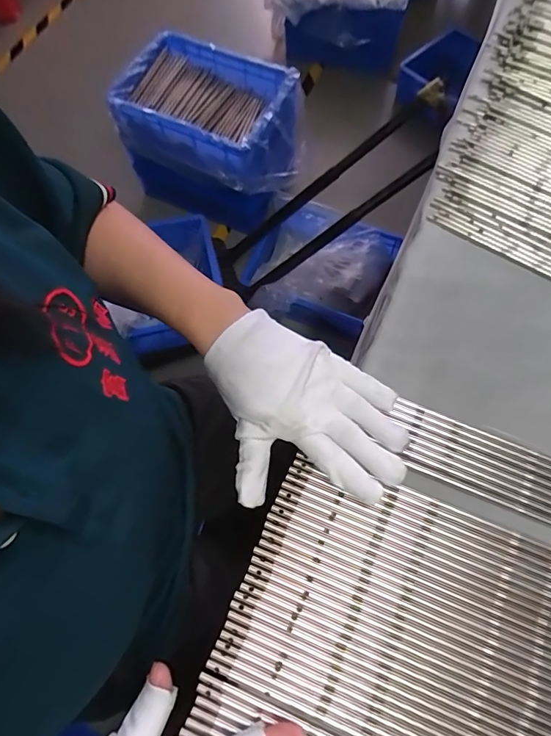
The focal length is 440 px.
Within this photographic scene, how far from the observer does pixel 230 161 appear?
1.065 meters

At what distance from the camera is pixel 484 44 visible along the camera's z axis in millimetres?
498

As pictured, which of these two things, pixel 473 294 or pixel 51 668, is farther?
pixel 473 294

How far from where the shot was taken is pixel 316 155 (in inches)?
48.71

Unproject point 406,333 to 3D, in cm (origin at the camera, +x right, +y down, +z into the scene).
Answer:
(11.3, -2.9, 37.3)

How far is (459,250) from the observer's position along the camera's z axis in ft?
1.320

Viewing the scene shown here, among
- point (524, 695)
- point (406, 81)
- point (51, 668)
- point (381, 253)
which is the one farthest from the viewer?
point (406, 81)

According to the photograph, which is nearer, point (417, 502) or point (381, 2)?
point (417, 502)

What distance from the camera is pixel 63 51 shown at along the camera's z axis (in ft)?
5.738

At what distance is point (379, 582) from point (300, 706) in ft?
0.292

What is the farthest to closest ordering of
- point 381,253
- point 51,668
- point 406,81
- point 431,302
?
1. point 406,81
2. point 381,253
3. point 431,302
4. point 51,668

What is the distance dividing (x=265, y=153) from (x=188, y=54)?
13.59 inches

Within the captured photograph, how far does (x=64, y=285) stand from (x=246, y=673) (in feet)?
0.859

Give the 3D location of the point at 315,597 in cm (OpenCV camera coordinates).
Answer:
(2.8, 15.4, 29.2)

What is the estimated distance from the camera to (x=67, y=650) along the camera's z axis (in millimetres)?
222

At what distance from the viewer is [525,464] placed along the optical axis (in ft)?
1.064

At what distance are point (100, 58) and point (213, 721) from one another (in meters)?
2.189

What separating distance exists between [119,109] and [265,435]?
3.440ft

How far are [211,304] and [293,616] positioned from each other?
225 mm

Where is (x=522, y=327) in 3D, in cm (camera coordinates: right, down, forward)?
(21.6, -3.5, 37.1)

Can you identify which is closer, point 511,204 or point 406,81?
point 511,204

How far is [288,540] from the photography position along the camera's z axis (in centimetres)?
30.7

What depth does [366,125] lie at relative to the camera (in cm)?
155.0
